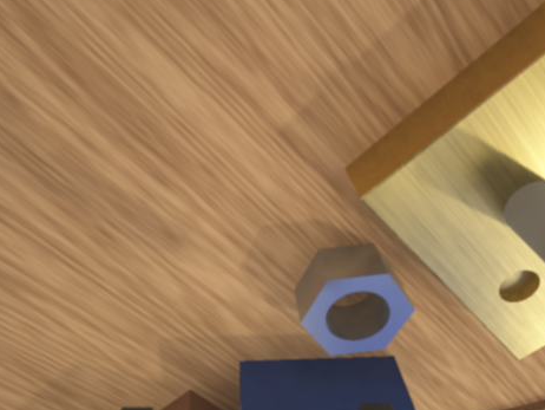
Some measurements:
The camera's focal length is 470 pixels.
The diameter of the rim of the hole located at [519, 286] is 1.3 cm.
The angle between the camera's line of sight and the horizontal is 60°.
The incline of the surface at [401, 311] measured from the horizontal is 0°.
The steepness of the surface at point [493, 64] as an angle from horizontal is 90°.
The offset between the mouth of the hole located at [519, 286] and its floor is 0.4 cm.
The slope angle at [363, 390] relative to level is 90°.
